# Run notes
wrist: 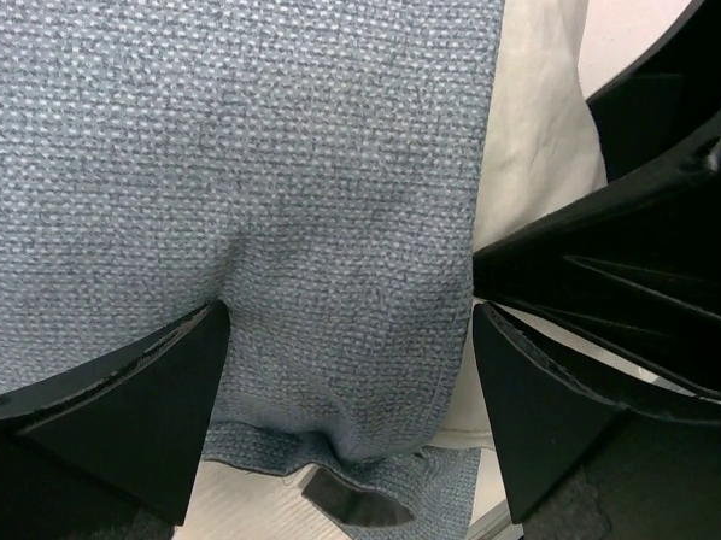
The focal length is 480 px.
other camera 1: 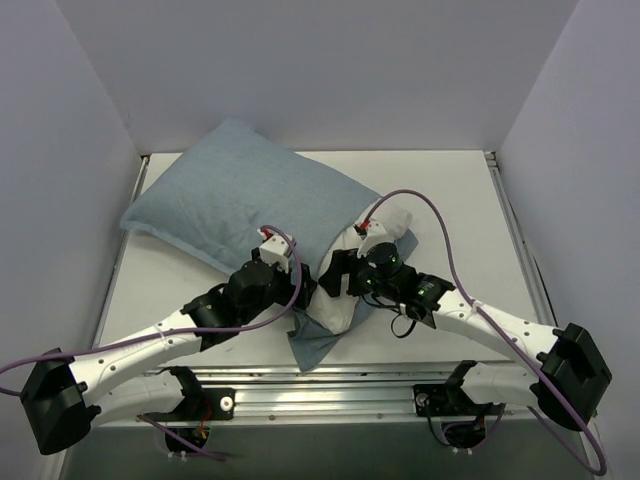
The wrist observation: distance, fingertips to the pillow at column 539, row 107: 8.2 cm
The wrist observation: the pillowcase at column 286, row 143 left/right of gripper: left
